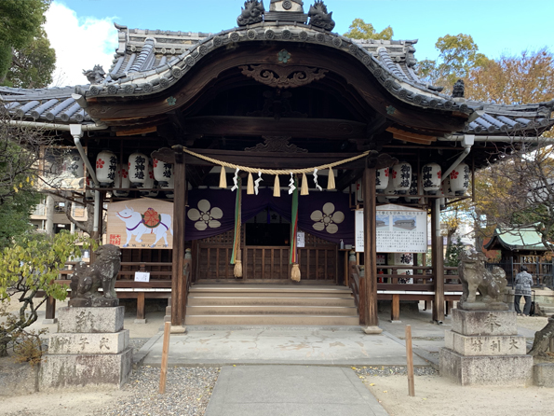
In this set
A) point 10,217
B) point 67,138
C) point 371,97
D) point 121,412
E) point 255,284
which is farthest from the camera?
point 10,217

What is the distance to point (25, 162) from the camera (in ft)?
19.0

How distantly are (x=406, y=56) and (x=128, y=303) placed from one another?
11.0 meters

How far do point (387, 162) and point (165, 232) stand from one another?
5.59 m

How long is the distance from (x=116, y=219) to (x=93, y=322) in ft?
16.0

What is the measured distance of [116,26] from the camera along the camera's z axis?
12.1m

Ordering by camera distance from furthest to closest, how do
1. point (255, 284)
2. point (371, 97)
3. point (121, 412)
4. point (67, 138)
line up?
point (255, 284) → point (67, 138) → point (371, 97) → point (121, 412)

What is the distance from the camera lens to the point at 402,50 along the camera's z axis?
12.4 m

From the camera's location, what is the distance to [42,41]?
21614 millimetres

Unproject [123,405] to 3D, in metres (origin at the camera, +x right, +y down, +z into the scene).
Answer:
(-1.82, 2.33, 4.62)

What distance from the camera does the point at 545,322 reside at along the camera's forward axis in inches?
465

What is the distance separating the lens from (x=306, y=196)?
10621 mm

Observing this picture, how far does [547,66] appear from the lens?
18.0 m

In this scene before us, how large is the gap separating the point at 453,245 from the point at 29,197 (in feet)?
70.3

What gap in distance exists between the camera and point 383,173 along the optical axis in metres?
9.41

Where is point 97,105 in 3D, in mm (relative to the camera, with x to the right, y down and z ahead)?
(-3116, -1770, 6789)

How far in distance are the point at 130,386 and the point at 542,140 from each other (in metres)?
8.52

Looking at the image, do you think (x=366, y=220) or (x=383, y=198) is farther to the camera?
(x=383, y=198)

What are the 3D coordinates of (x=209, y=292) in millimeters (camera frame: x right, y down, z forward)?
(-1658, 2059, 9520)

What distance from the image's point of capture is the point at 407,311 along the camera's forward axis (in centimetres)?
1125

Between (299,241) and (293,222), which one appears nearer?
(293,222)

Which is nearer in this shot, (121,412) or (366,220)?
(121,412)

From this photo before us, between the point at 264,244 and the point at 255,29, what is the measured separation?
22.7ft
